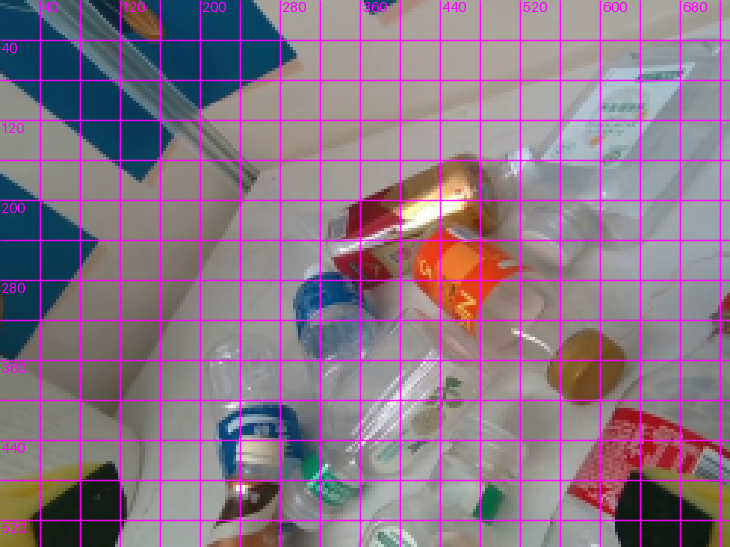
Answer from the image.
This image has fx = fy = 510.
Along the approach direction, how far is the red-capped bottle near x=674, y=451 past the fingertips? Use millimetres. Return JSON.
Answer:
{"result_mm": 84}
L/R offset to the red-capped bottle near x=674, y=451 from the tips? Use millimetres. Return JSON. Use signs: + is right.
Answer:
{"right_mm": 121}
